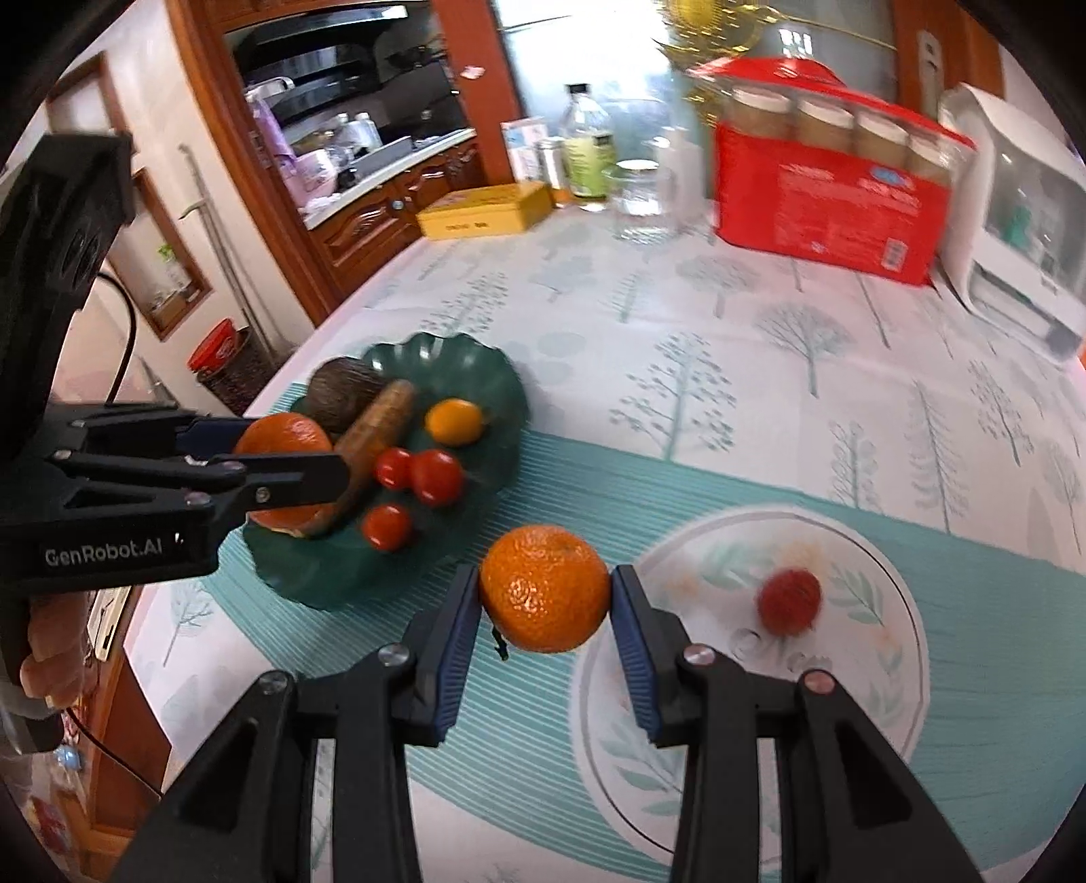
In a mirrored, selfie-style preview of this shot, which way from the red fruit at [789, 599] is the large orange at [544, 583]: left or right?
Right
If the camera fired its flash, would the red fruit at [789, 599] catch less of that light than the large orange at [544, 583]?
Yes
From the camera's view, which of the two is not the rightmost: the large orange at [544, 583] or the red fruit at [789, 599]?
The large orange
